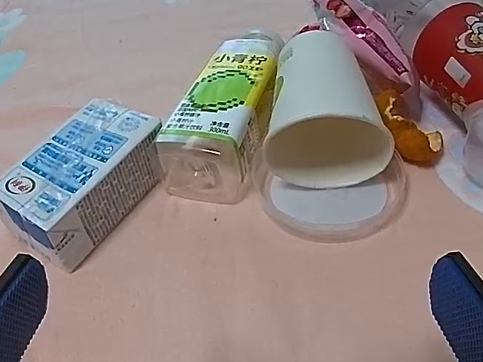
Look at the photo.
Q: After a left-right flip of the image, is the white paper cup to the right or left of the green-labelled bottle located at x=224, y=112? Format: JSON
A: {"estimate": "left"}
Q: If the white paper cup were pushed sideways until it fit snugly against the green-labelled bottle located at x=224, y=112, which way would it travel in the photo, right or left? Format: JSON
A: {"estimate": "left"}
